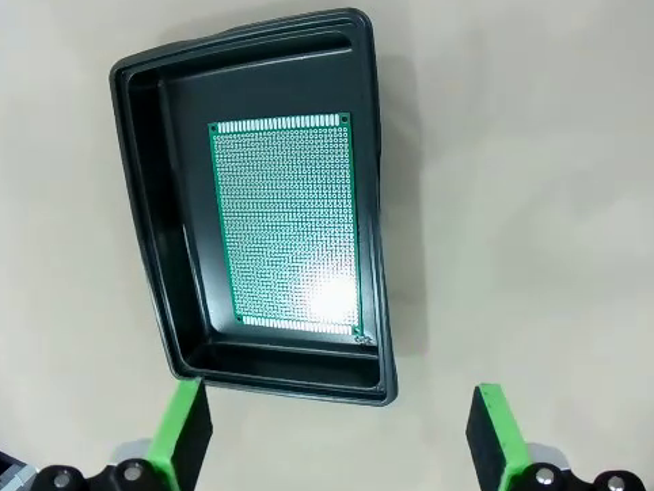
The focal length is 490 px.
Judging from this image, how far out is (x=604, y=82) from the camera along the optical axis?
18.6 centimetres

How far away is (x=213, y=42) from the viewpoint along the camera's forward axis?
0.677ft

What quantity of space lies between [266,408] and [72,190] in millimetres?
203

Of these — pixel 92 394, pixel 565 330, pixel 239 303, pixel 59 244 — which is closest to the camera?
pixel 565 330

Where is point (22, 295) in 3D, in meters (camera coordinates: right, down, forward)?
(-0.268, 0.042, 0.367)

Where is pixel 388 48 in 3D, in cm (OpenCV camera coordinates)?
(2.9, -9.3, 21.5)

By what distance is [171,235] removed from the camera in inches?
10.65

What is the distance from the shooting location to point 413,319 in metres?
0.255

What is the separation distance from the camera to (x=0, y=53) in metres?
0.295

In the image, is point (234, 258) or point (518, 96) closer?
point (518, 96)

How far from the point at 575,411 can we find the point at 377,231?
0.158 meters

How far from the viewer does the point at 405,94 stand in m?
0.219

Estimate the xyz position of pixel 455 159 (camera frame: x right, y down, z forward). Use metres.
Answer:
(0.061, -0.041, 0.222)

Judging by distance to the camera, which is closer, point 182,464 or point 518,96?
point 182,464

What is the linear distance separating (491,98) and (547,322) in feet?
0.381

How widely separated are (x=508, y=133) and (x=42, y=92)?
0.301 m

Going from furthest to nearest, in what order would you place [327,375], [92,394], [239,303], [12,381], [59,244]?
1. [12,381]
2. [92,394]
3. [59,244]
4. [239,303]
5. [327,375]

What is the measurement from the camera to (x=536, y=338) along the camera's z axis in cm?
23.5

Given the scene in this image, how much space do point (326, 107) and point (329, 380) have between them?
0.141 metres

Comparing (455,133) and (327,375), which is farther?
(327,375)

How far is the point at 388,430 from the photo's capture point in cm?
28.4

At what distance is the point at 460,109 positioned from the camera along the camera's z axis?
8.41 inches

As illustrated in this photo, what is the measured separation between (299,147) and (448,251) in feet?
0.301
